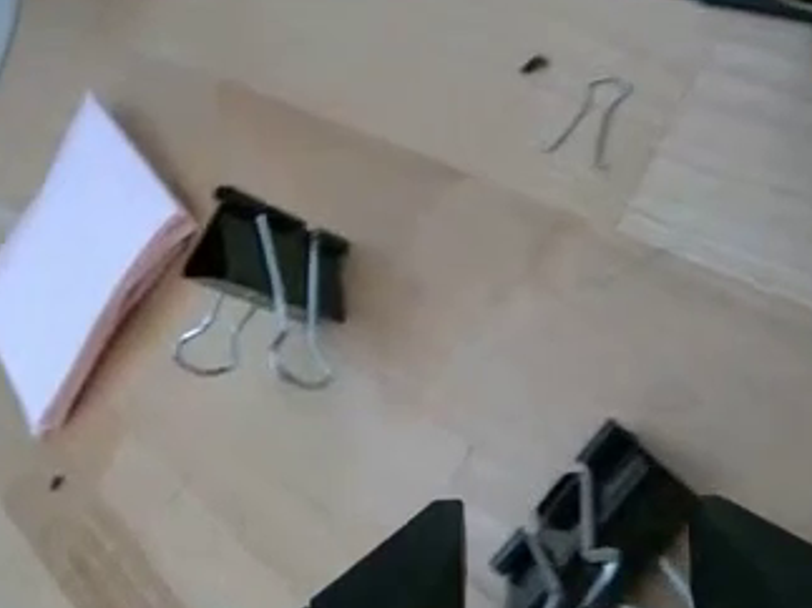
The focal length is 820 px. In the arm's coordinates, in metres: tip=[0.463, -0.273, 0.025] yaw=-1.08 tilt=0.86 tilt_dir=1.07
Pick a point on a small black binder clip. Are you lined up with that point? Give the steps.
Small black binder clip: at (569, 553)
Spot straight below the gripper: (613, 537)
Error right in the picture ≈ -0.008 m
Error up in the picture ≈ -0.002 m
Picture right, in the arm's axes = (cos(yaw), sin(yaw)) = (cos(-1.08), sin(-1.08)) = (0.471, -0.882)
Picture up, in the arm's axes = (-sin(yaw), cos(yaw)) = (0.882, 0.471)
Move = error right · picture right + error up · picture up = -0.008 · (0.471, -0.882) + (-0.002) · (0.882, 0.471) = (-0.006, 0.006) m
Target = tip + move = (0.463, -0.273) + (-0.006, 0.006) = (0.457, -0.267) m
Length of the move = √((-0.006)² + 0.006²) = 0.008 m
Lined up (within 0.02 m)? 0.008 < 0.02, so yes
